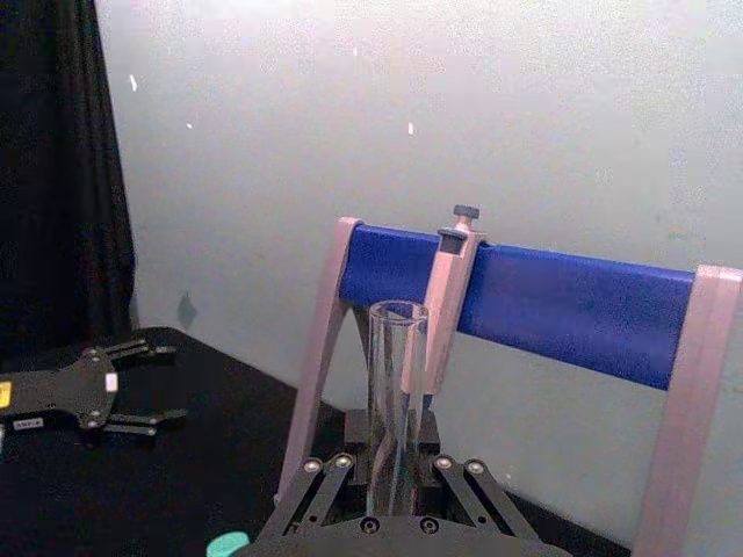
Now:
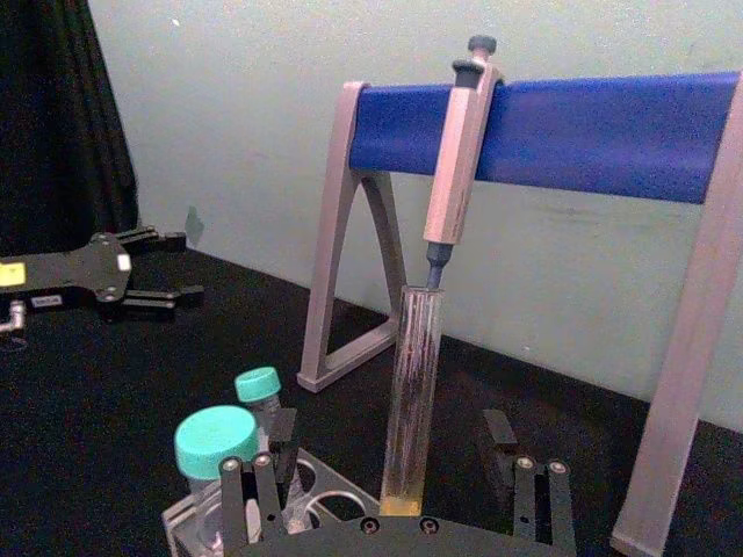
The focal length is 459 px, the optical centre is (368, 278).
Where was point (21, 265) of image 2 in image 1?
[7, 385]
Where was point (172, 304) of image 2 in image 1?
[154, 431]
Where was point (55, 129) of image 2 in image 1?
[63, 209]
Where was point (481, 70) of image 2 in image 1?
[463, 237]
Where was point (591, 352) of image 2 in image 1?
[570, 488]
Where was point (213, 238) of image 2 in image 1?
[204, 324]
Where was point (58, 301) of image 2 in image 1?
[39, 423]
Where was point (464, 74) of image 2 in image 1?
[448, 241]
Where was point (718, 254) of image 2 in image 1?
[680, 442]
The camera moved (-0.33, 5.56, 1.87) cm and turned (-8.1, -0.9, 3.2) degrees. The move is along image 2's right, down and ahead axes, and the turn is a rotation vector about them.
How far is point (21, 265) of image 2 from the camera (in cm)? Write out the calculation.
Match in image 1: (7, 385)
Lens distortion: small
Without the rotation = (7, 385) rotated by (8.1, 0.9, -3.2) degrees = (32, 336)
Parallax in y = 336 - 265 = 71 px
Pixels from centre = 336 - 278 = 58 px
Depth = (focal length · move down - pixels from centre · move ahead) / parallax = (459 · 5.56 - 58 · 1.87) / 71 = (2552.04 - 108.46) / 71 = 2443.58 / 71 = 34.4 cm
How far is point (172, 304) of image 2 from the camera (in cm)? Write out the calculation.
Match in image 1: (154, 431)
Lens distortion: small
Without the rotation = (154, 431) rotated by (8.1, 0.9, -3.2) degrees = (177, 372)
Parallax in y = 372 - 304 = 68 px
Pixels from centre = 372 - 278 = 94 px
Depth = (focal length · move down - pixels from centre · move ahead) / parallax = (459 · 5.56 - 94 · 1.87) / 68 = (2552.04 - 175.78) / 68 = 2376.26 / 68 = 34.9 cm
